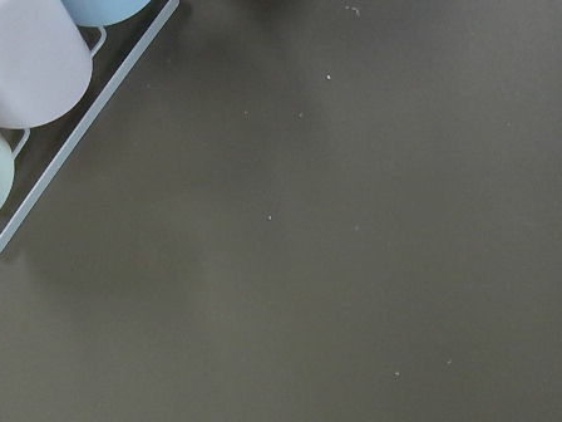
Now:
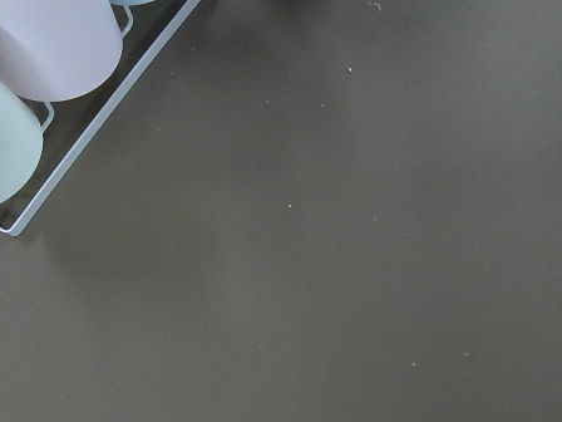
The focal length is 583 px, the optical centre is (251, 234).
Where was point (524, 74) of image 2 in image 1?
[506, 76]
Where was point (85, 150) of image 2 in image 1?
[64, 167]
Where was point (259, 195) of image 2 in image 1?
[238, 207]
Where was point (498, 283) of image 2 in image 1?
[480, 290]
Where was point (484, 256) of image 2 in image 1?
[466, 264]
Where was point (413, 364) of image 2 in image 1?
[395, 374]
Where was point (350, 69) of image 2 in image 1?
[329, 77]
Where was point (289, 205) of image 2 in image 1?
[269, 217]
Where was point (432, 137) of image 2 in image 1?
[412, 144]
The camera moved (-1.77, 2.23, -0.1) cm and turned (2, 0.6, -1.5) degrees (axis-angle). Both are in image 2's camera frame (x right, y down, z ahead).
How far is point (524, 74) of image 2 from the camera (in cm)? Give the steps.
Match in image 1: (506, 76)
Lens distortion: small
With the camera's turn undone = (506, 76) rotated by (-2, -0.6, 1.5) degrees = (500, 105)
Shift in y = 105 - 74 = 31 px
Pixels from centre = 105 - 234 = -129 px
Depth = (focal length * move down - pixels from centre * move ahead) / shift = (583 * 2.23 - (-129) * (-0.1)) / 31 = (1300.09 - 12.9) / 31 = 1287.19 / 31 = 41.5 cm
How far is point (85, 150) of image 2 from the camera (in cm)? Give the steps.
Match in image 1: (64, 167)
Lens distortion: small
With the camera's turn undone = (64, 167) rotated by (-2, -0.6, 1.5) degrees = (59, 182)
Shift in y = 182 - 150 = 32 px
Pixels from centre = 182 - 234 = -52 px
Depth = (focal length * move down - pixels from centre * move ahead) / shift = (583 * 2.23 - (-52) * (-0.1)) / 32 = (1300.09 - 5.2) / 32 = 1294.89 / 32 = 40.5 cm
